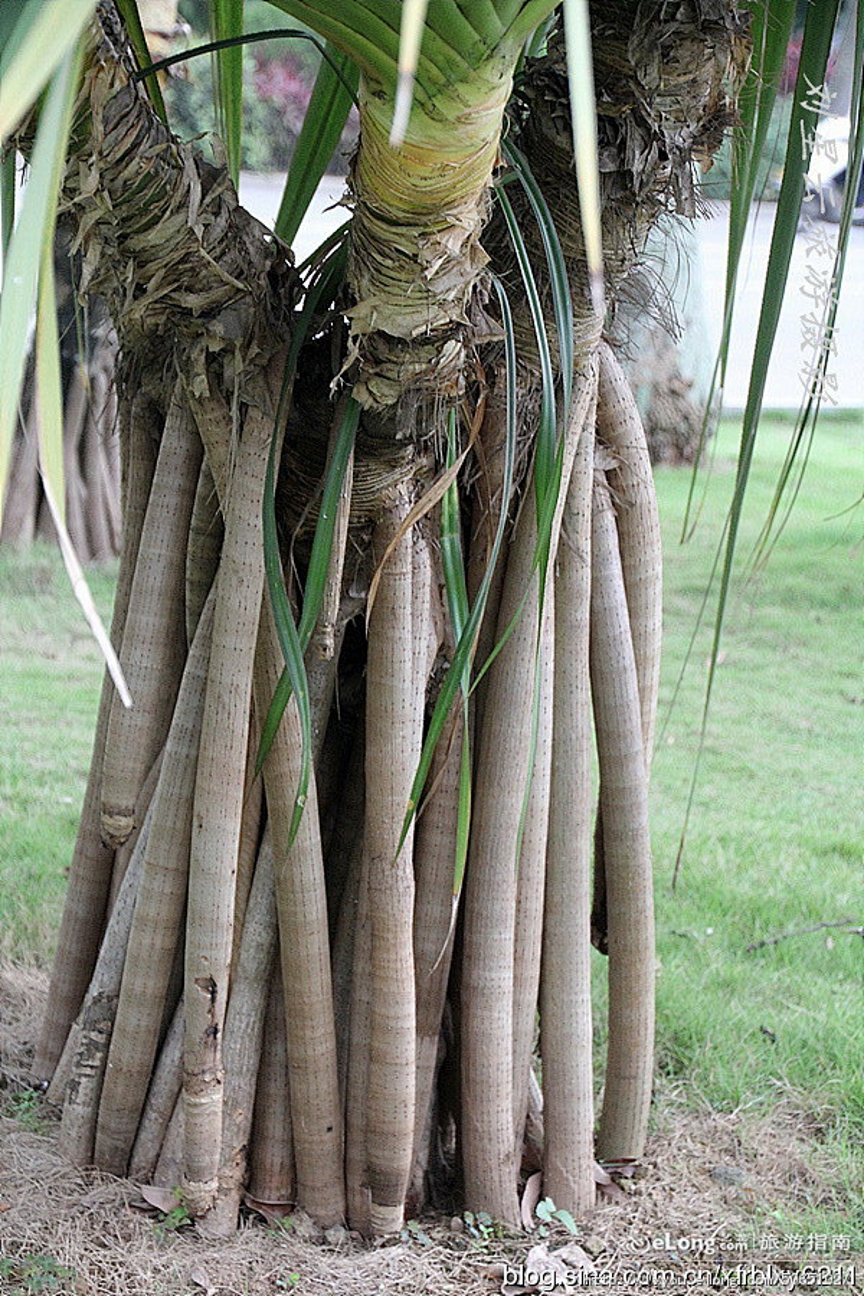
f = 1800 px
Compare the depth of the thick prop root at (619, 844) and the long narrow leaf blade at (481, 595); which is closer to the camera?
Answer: the long narrow leaf blade
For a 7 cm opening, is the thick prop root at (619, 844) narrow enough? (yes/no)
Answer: yes
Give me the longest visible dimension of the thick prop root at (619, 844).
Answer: about 81 cm
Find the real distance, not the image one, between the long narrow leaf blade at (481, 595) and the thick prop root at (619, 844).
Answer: about 59 cm
